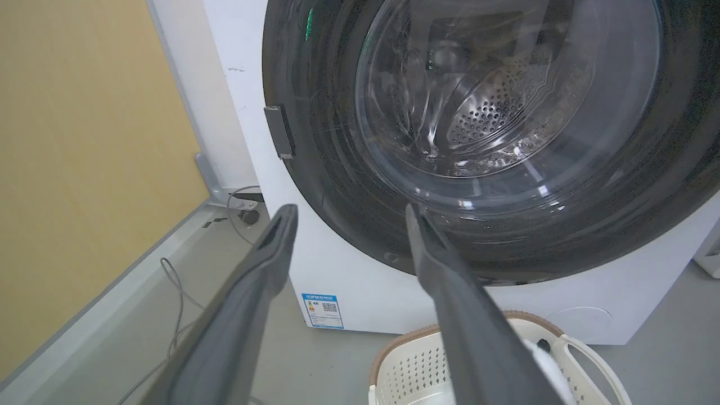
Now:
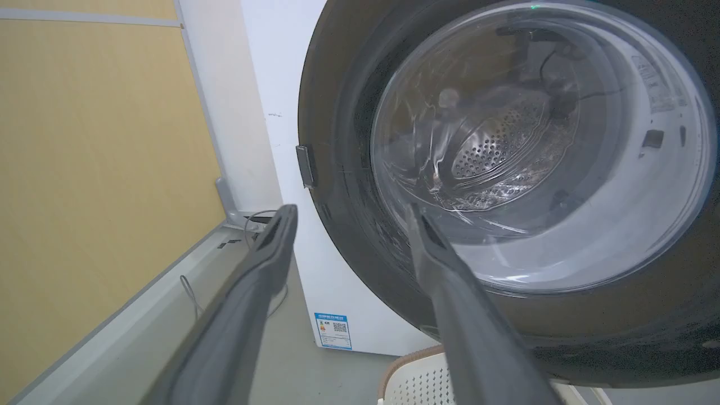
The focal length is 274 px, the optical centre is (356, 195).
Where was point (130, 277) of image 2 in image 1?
[107, 261]
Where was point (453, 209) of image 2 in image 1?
[451, 176]
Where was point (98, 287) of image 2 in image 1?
[72, 274]
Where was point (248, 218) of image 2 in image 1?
[231, 194]
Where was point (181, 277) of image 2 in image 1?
[162, 259]
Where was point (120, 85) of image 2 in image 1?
[73, 51]
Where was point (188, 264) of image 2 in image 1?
[172, 244]
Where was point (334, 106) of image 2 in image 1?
[305, 54]
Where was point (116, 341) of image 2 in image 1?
[98, 328]
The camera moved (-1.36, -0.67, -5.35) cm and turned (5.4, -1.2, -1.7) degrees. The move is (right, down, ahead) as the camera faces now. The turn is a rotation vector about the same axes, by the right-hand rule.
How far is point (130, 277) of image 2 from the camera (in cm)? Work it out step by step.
In image 1: (107, 261)
Lens distortion: too large to triangulate
Depth by eye ≈ 74.3 cm
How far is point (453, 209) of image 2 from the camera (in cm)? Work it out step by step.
In image 1: (451, 176)
Lens distortion: small
Corrected for the turn = (451, 176) rotated by (-5.4, 1.2, 1.7) degrees = (457, 205)
Parallax in x = 457 − 453 = 4 px, too small to triangulate
Depth by eye ≈ 42.5 cm
